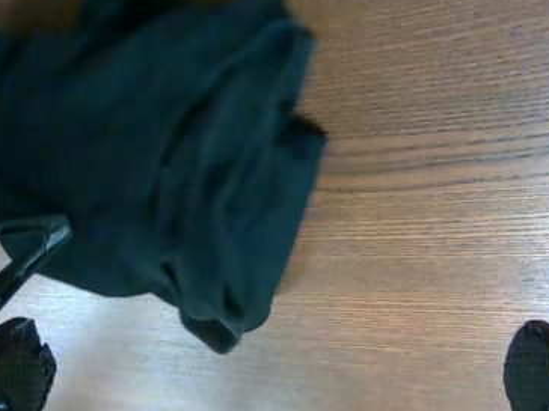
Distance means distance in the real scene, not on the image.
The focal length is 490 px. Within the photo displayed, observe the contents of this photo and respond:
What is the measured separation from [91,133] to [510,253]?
0.22m

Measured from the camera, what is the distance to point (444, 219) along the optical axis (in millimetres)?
241

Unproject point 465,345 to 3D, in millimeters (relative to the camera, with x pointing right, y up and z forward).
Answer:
(106, -78, 269)

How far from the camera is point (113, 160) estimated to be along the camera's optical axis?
24.8 centimetres

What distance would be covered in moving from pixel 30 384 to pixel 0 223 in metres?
0.15

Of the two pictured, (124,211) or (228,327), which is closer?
(124,211)

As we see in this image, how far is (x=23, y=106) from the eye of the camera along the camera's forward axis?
0.857ft

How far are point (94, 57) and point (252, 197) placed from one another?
106 millimetres

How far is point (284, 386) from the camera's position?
330mm

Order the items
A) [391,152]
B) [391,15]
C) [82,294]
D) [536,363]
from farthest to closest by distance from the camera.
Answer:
[82,294] → [391,152] → [391,15] → [536,363]

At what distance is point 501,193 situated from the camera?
22.6 centimetres

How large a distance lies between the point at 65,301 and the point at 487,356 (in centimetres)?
29.1

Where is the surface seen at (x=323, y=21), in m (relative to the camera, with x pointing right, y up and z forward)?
(0.022, 0.082, 0.218)

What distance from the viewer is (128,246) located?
25.7 cm

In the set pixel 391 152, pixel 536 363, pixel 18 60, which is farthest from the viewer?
pixel 18 60

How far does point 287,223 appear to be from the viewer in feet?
0.84

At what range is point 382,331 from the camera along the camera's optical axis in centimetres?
28.3

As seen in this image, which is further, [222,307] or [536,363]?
[222,307]

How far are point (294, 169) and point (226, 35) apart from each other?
7.0 cm

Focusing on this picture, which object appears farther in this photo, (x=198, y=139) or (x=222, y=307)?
(x=222, y=307)

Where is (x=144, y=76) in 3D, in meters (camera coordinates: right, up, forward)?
(-0.064, 0.063, 0.239)

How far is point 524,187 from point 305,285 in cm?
12.8

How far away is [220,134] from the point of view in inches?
9.35
